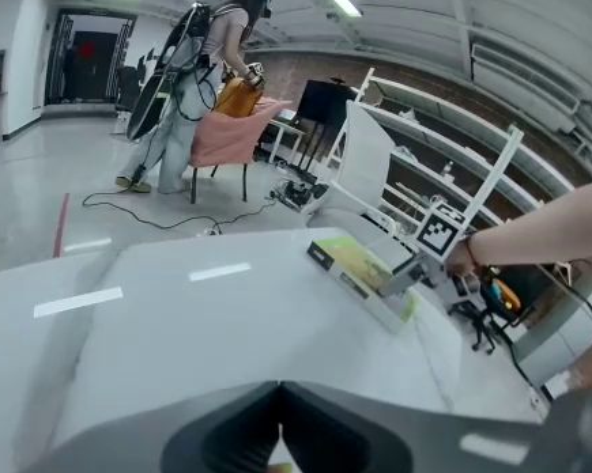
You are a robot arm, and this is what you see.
Question: Find the distance between the surface at (236, 184) and the camera. Tell me briefly.
Answer: 204.9 cm.

Question: The surface at (248, 377) closer than the surface at (287, 311)? (Y/N)
Answer: Y.

Question: Tell me how far into the scene the surface at (200, 106) sits, measured from the camera. Tell me briefly.
Answer: Its depth is about 110.0 cm.

Question: i need the depth for the surface at (109, 332)
Tell me briefly.
Answer: Around 14.1 cm.

Question: depth of the surface at (305, 245)
Tell me briefly.
Answer: About 47.0 cm.

Question: What's the camera depth reading for the surface at (315, 264)? Tell me briefly.
Answer: Close to 41.9 cm.

Question: Using depth, how far is the surface at (109, 332) from the surface at (200, 106)? Tell me briefly.
Answer: ~136.1 cm

